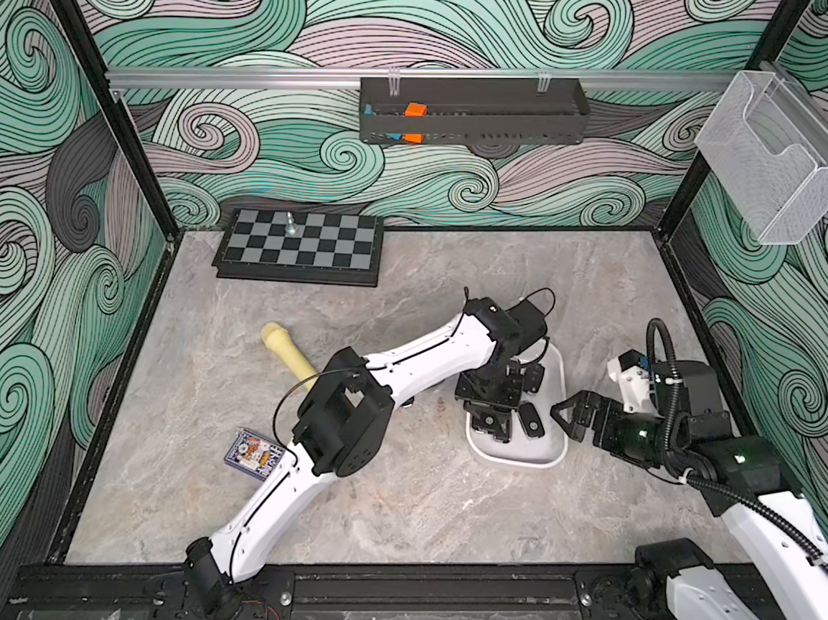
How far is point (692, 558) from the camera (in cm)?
65.5
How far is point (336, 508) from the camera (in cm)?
83.5
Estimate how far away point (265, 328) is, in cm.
100.7
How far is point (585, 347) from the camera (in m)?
1.03
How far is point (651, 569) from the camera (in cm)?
66.5
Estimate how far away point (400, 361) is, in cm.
60.5
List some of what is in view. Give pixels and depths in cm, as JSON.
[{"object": "black grey chessboard", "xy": [259, 244], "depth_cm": 115.5}]
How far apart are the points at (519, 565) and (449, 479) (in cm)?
16.0
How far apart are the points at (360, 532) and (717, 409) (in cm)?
53.7
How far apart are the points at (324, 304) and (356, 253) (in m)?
0.13
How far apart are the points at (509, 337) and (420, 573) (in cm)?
39.3
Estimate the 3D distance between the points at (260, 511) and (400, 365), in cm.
24.4
